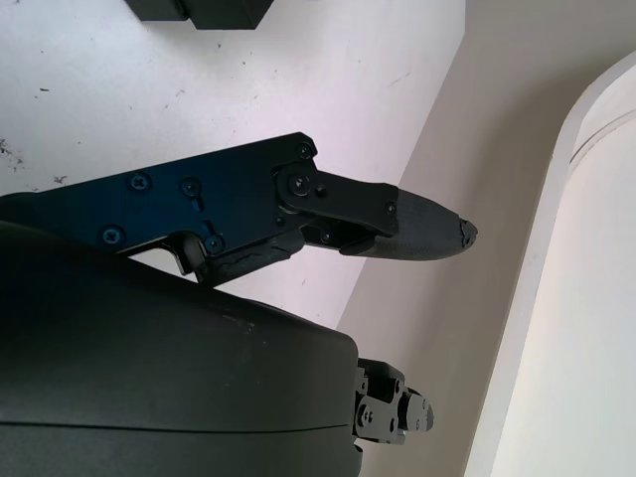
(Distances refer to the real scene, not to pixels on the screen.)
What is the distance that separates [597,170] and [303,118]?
0.996 meters

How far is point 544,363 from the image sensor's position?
85.9cm

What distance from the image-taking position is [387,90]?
0.614 m

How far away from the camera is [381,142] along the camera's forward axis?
2.172 feet

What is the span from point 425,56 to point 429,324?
1.910 feet

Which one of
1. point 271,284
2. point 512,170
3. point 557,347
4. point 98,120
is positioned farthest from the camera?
point 512,170

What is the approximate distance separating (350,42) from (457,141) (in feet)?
2.411

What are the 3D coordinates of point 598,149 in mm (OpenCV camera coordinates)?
(759, -251, 1079)

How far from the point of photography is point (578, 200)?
103.1cm

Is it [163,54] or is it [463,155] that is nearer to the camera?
[163,54]

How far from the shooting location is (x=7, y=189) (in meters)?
0.191

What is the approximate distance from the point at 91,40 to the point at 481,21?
1.233 m

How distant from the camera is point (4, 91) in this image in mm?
179

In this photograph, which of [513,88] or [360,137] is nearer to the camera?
[360,137]

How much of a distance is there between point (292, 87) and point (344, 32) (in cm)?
11.7

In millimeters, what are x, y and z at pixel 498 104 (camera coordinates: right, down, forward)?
(505, -396, 1142)

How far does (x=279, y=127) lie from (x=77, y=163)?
20.2 centimetres

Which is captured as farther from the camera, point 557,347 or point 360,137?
point 557,347

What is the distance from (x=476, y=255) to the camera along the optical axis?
987 mm

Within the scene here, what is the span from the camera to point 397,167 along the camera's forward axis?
785mm

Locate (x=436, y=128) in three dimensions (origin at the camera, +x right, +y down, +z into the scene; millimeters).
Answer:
(289, -291, 1026)

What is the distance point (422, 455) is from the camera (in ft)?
2.619

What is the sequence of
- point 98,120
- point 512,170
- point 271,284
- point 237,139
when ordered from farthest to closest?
point 512,170, point 271,284, point 237,139, point 98,120
